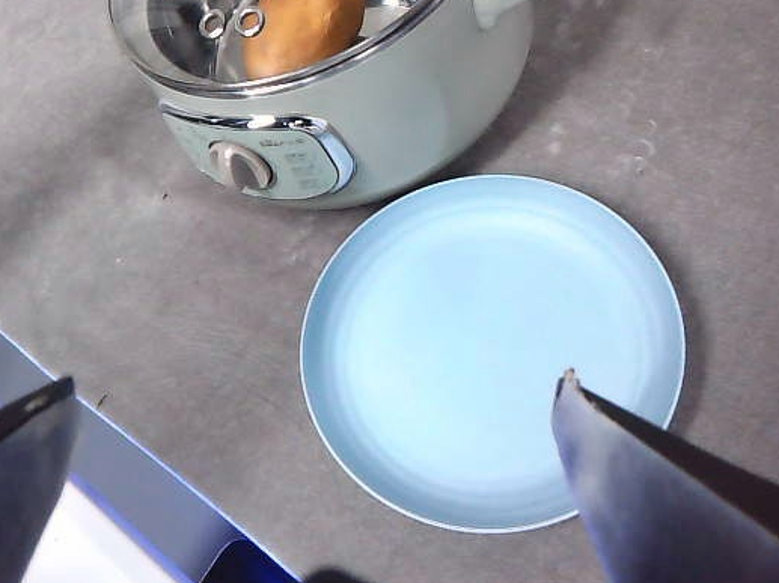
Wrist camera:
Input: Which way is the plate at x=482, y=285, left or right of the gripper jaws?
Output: From what I can see, right.
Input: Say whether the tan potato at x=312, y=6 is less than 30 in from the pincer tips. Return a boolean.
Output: True
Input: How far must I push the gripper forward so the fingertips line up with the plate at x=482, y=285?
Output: The plate at x=482, y=285: 24.9 cm.
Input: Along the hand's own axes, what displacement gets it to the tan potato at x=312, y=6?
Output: You'd move 0.3 cm to the left, 6.9 cm up and 31.6 cm forward.
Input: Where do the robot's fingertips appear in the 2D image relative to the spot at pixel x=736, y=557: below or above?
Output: The robot's fingertips appear above the spot at pixel x=736, y=557 in the 2D image.
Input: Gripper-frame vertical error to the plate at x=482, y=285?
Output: The TCP, moving up or down in the tool frame to center on the plate at x=482, y=285, needs to go 8.2 cm down.
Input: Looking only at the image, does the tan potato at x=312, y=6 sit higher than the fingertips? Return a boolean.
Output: True.
